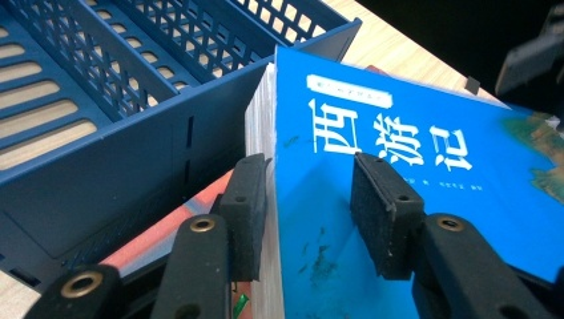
What distance separates the cover @ x=398, y=145 from the camera (inches)? Roughly is fine.

Approx. 6 inches.

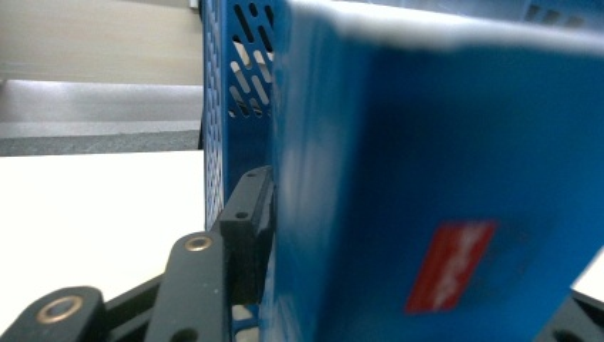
What distance separates point x=141, y=91 from the camera (inches)? Roughly is fine.

Approx. 63 inches.

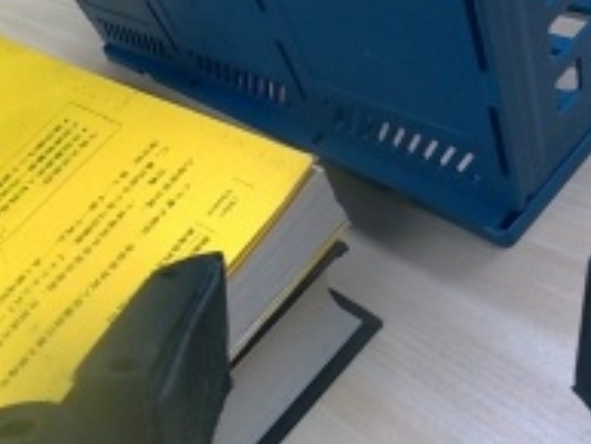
What distance separates point x=454, y=313 from the camera (inches)? Roughly is fine.

Approx. 7 inches.

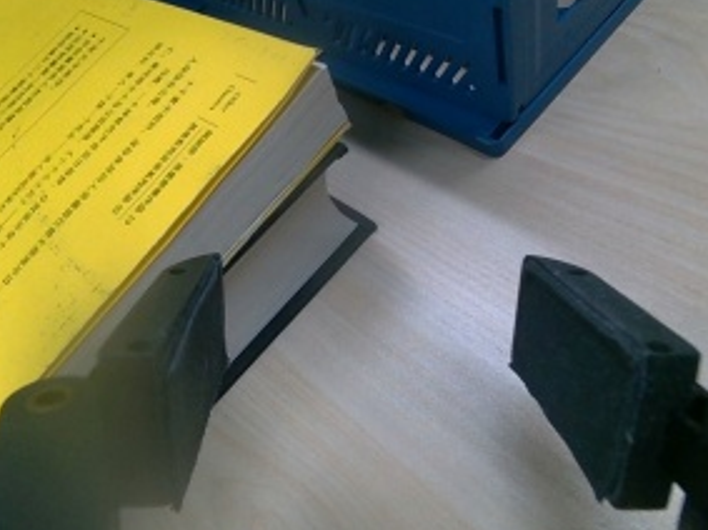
What distance separates point x=151, y=208 from the camera (inches)? Roughly is fine.

Approx. 4 inches.

